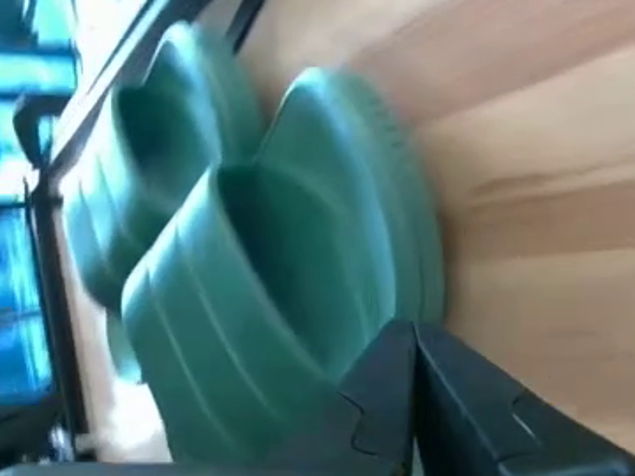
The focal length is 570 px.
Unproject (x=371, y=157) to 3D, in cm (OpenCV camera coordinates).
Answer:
(1.6, -2.4, 17.0)

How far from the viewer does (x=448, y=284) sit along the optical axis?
0.176m

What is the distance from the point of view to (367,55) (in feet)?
0.645

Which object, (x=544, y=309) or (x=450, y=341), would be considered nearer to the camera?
(x=450, y=341)

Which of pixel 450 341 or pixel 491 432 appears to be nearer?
pixel 491 432

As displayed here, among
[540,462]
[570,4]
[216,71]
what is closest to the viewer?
[540,462]

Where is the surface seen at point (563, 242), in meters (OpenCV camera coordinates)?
(0.063, 0.001, 0.141)

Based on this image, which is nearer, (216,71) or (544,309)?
(544,309)

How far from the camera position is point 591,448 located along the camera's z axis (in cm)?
5.8

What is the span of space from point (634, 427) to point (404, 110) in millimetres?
113

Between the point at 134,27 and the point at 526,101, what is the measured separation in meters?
0.258

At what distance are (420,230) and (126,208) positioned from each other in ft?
0.476

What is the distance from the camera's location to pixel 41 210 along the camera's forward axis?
711 millimetres

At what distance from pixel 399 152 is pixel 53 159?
509 millimetres

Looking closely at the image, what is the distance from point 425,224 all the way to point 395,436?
0.362 ft

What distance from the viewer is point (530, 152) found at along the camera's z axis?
147mm

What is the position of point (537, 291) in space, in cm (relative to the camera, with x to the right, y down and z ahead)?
(5.9, 1.4, 15.0)

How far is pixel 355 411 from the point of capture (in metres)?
0.069

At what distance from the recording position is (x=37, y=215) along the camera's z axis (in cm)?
71.1

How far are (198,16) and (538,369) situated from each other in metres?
0.242

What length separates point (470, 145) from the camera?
16.4 cm

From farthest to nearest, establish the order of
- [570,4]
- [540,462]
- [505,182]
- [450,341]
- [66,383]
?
1. [66,383]
2. [505,182]
3. [570,4]
4. [450,341]
5. [540,462]

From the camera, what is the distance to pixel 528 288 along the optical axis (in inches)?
5.98
